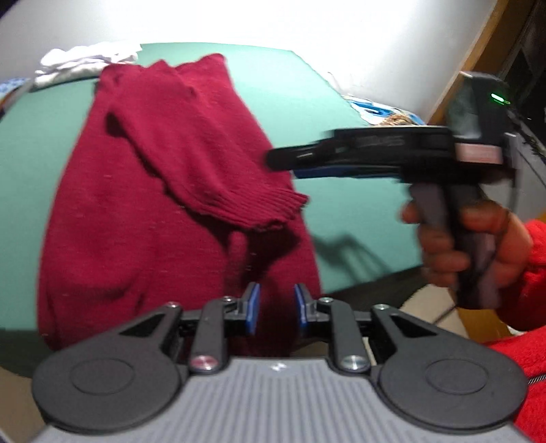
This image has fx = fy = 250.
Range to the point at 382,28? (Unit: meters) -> Looks like 0.698 meters.
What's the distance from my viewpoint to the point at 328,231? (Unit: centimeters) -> Depth: 26.4 centimeters.
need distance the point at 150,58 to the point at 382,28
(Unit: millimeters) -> I get 826 millimeters.
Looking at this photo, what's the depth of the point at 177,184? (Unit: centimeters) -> Roughly 22.9 centimeters.
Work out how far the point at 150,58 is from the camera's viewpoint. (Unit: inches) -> The depth is 18.0 inches.
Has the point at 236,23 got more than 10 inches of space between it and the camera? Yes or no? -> yes
